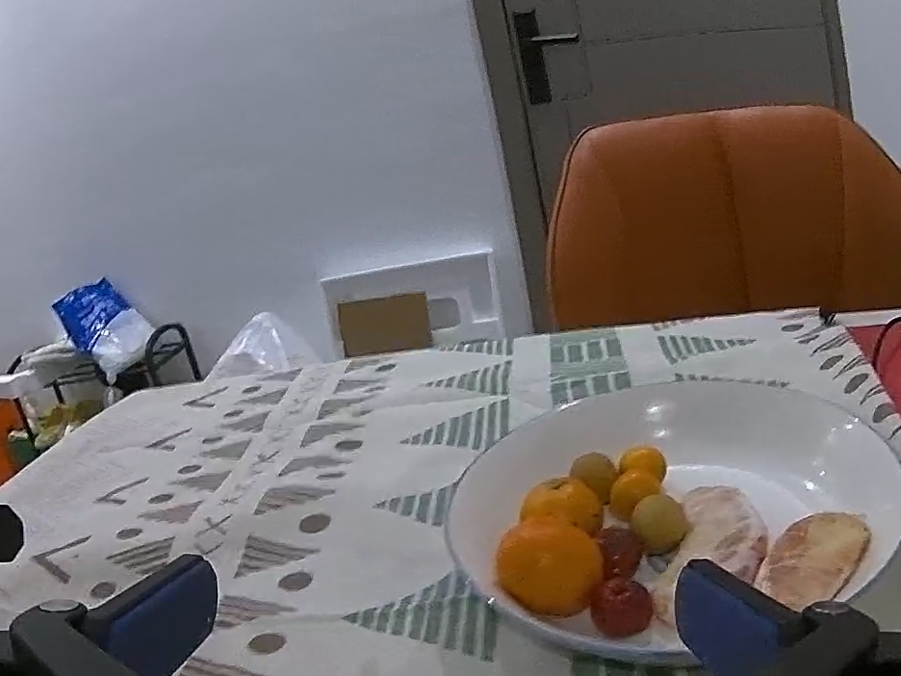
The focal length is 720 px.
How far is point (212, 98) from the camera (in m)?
1.764
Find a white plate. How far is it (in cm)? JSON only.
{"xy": [793, 452], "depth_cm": 32.7}
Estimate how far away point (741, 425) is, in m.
0.355
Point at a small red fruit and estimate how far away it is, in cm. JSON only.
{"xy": [622, 604], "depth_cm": 26.2}
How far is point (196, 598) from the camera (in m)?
0.120
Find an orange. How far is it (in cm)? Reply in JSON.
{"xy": [547, 560], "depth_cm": 27.5}
